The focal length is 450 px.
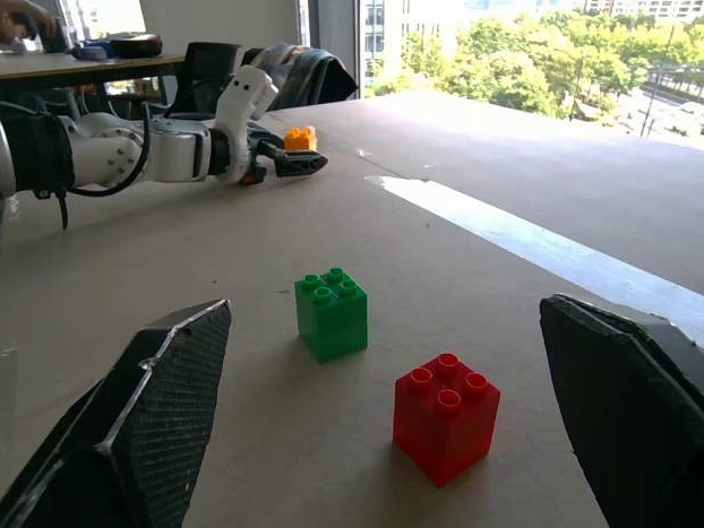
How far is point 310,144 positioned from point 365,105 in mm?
370

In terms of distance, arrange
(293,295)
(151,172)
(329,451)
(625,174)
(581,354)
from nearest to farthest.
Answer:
(581,354), (329,451), (293,295), (151,172), (625,174)

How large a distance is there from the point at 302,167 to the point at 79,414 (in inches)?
18.23

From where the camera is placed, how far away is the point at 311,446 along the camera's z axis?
20.7cm

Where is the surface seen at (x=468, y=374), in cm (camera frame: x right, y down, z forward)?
(4.8, 4.6, 18.6)

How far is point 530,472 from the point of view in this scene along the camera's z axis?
191 mm

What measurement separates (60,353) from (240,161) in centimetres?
26.6

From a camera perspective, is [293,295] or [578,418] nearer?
[578,418]

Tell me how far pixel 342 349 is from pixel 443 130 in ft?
1.71

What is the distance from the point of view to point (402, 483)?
189 millimetres

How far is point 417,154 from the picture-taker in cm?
58.8

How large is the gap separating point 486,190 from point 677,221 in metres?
0.17

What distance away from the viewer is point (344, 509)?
0.591 ft

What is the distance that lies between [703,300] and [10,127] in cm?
51.4

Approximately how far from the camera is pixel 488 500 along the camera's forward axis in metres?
0.18

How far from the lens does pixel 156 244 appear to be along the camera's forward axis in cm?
38.3

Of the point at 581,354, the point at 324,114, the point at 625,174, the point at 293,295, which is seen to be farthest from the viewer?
the point at 324,114

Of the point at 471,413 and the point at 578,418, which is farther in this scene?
the point at 471,413

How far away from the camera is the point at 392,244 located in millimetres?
371

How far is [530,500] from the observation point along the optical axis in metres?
0.18

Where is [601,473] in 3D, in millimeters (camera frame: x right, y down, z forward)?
(43, 36, 76)

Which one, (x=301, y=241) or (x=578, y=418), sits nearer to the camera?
(x=578, y=418)

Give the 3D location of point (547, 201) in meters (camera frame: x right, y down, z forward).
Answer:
(0.194, -0.062, 0.440)
